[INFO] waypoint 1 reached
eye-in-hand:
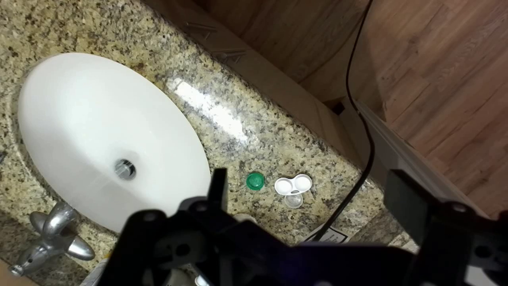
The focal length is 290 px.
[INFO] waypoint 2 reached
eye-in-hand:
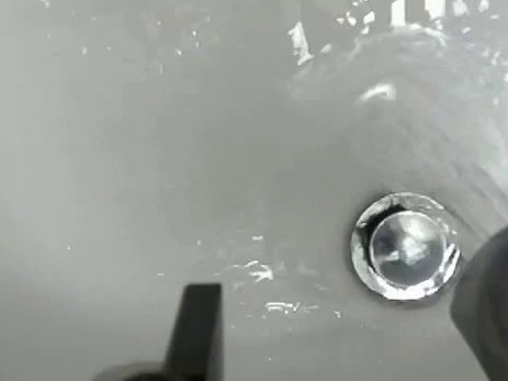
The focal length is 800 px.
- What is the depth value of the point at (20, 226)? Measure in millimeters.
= 248
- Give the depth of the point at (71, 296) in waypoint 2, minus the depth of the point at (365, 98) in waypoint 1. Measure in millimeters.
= -992
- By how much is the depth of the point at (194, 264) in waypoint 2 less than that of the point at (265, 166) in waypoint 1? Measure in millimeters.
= 245
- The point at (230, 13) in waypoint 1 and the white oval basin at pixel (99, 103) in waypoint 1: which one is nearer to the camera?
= white oval basin at pixel (99, 103) in waypoint 1
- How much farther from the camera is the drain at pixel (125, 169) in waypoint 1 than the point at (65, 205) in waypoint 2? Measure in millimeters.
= 297
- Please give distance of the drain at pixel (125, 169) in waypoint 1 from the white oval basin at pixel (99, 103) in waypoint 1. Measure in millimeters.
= 126
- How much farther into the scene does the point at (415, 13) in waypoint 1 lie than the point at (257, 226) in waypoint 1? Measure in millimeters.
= 1003
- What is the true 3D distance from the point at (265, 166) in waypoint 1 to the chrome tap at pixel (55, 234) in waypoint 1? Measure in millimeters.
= 431
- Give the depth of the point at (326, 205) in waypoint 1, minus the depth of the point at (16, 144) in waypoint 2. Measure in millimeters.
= 257
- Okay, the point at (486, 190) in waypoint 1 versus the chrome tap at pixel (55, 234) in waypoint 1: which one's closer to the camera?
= chrome tap at pixel (55, 234) in waypoint 1
